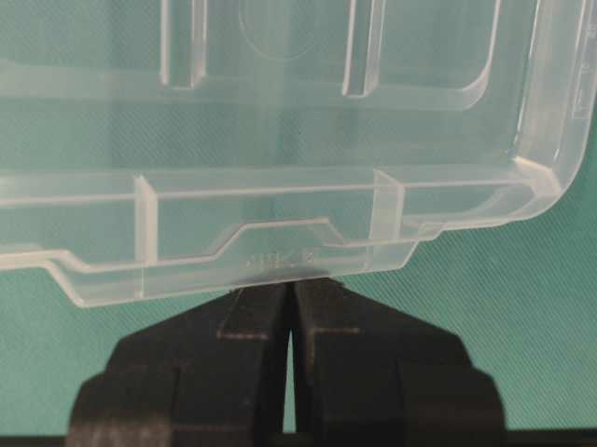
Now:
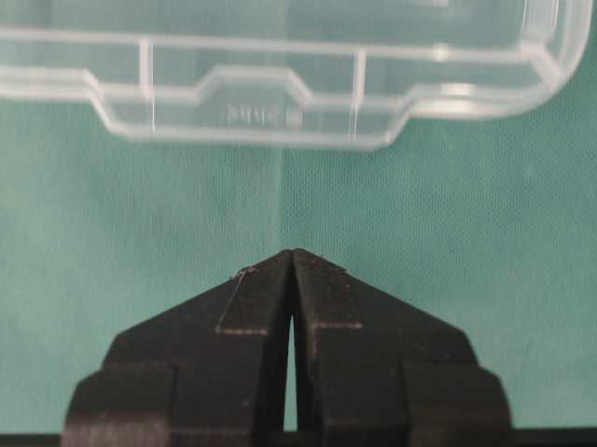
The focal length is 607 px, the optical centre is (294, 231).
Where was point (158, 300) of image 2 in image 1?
hidden
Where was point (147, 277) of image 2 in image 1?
hidden
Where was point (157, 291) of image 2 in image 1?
hidden
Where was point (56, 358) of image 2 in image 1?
out of view
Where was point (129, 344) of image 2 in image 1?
on the gripper
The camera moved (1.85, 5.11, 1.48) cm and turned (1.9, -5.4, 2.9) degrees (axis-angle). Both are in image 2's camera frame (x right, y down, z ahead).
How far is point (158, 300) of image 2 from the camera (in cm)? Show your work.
Same point in image 1: hidden, so can't triangulate
Depth ≈ 20.3 cm
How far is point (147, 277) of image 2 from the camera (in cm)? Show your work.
Same point in image 1: hidden, so can't triangulate
Depth ≈ 20.2 cm
